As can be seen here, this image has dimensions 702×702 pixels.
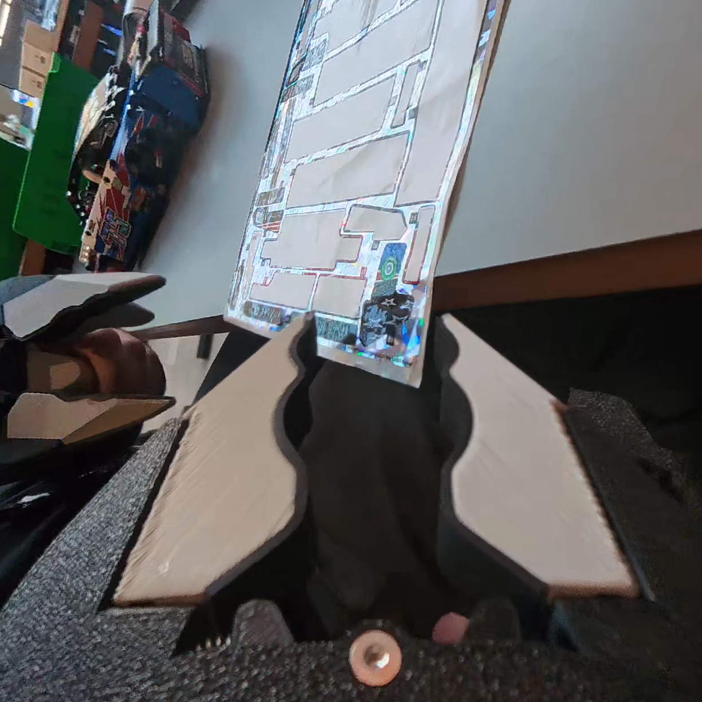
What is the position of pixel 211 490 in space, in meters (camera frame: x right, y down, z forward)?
(-0.023, 0.024, 0.078)

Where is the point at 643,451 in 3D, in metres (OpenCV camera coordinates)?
(0.449, 0.154, 0.666)

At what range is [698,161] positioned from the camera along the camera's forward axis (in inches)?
3.35

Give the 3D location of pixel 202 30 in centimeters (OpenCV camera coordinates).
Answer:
(-13.6, -29.7, 44.5)

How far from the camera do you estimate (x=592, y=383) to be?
0.330 metres

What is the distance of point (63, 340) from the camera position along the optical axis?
0.295 m

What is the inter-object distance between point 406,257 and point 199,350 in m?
0.855

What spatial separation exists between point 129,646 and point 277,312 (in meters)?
0.167

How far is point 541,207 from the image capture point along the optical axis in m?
0.111

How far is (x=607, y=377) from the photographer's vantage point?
0.339 metres

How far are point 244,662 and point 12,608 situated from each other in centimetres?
3.4

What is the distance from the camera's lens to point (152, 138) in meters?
0.387

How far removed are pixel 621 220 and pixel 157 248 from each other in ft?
1.347

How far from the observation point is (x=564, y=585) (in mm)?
61

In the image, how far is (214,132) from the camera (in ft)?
1.167

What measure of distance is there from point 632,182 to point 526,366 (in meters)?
0.210

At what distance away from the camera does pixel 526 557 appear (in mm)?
64
